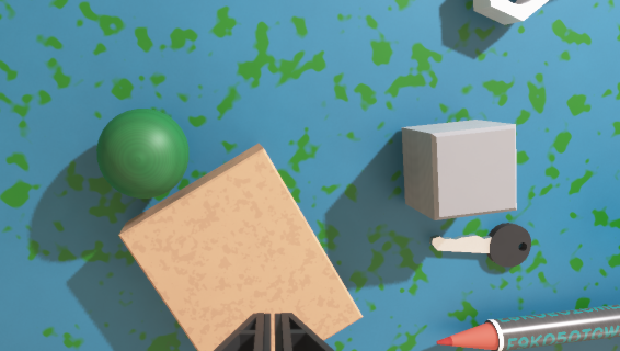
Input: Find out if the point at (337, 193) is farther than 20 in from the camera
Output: No
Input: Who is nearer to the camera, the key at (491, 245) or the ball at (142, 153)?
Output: The ball
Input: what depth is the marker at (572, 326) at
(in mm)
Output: 241 mm
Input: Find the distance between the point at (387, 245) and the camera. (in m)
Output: 0.233 m
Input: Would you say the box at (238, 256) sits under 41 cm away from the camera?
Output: Yes
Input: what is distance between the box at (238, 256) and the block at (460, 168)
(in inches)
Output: 3.5 in
